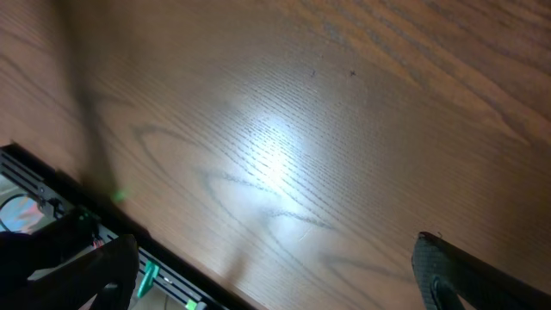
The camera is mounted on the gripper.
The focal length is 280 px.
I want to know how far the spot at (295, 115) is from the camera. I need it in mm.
Roughly 302 millimeters from the viewpoint.
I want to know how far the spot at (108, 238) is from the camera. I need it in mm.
Roughly 443 millimeters from the viewpoint.
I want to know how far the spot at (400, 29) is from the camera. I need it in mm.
Roughly 244 millimeters from the viewpoint.
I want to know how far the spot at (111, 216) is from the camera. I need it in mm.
Roughly 457 millimeters from the viewpoint.
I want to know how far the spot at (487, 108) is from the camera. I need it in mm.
Roughly 242 millimeters from the viewpoint.
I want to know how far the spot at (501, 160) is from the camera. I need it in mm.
Roughly 251 millimeters from the viewpoint.
